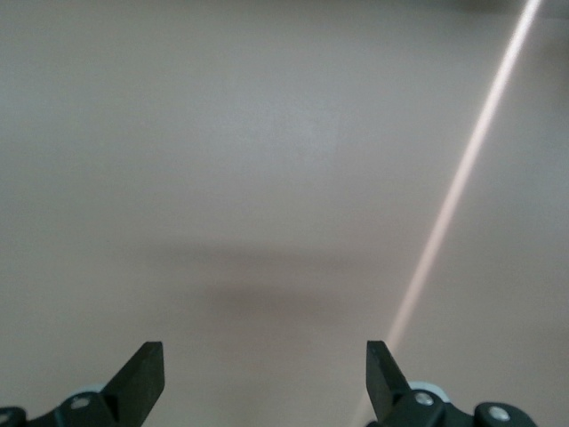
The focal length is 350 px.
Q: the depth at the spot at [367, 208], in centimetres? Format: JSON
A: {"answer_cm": 58.4}
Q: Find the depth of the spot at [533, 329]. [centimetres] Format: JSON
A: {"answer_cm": 62.0}
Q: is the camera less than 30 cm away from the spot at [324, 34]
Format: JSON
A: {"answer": false}
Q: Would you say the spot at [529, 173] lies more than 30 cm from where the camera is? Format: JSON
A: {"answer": true}
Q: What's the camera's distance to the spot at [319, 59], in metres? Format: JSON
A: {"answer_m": 0.554}
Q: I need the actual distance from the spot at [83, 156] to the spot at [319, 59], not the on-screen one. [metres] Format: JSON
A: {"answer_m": 0.416}
